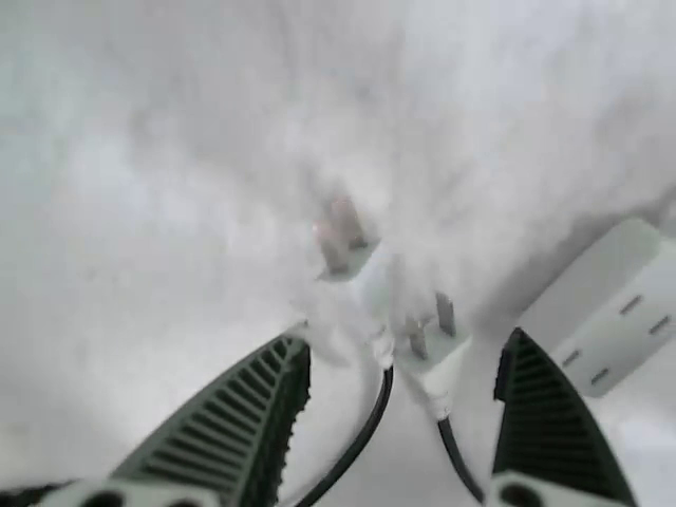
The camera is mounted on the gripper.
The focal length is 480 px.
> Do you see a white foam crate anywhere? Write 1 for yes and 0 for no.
0
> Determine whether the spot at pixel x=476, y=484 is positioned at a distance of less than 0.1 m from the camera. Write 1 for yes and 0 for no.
0
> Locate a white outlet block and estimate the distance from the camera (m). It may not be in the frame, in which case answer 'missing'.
x=613, y=318, 0.150 m
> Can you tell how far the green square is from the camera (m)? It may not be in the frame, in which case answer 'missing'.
missing
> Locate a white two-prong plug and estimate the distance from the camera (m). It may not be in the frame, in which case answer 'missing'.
x=427, y=343, 0.167 m
